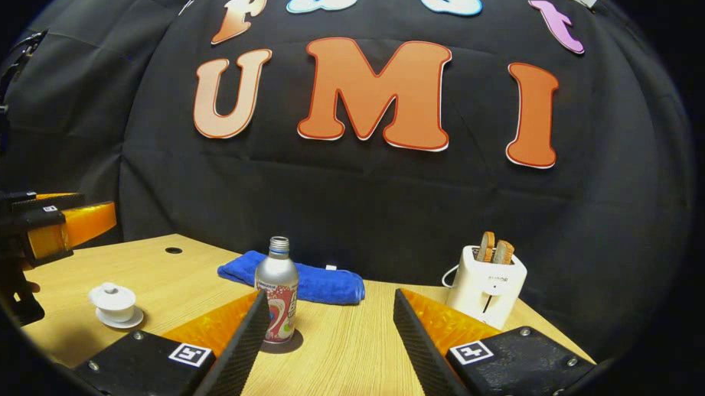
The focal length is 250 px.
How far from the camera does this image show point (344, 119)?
61.0 centimetres

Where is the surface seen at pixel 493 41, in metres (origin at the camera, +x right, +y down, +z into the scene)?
(0.446, -0.520, 0.501)

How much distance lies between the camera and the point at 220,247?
725 mm

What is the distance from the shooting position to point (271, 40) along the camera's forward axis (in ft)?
2.002

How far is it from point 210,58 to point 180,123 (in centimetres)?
30.2

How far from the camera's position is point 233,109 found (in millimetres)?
660

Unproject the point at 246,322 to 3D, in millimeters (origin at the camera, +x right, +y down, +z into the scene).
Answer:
(-50, 71, 98)

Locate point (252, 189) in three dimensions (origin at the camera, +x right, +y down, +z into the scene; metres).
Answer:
(-0.290, -0.025, 0.675)

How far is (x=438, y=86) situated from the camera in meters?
0.555

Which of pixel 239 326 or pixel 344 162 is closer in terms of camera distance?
pixel 239 326

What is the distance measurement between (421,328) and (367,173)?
0.539m

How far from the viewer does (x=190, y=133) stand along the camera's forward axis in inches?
27.01

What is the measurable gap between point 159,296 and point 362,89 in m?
0.744

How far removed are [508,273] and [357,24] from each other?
81.7 cm

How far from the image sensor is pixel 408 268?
24.86 inches

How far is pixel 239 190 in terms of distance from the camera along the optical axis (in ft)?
2.238

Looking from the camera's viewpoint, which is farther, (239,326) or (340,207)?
(340,207)

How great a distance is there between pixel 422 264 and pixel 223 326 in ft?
1.981

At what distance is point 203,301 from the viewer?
1.317ft

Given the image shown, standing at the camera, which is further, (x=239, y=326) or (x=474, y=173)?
(x=474, y=173)

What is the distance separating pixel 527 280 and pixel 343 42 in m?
0.975
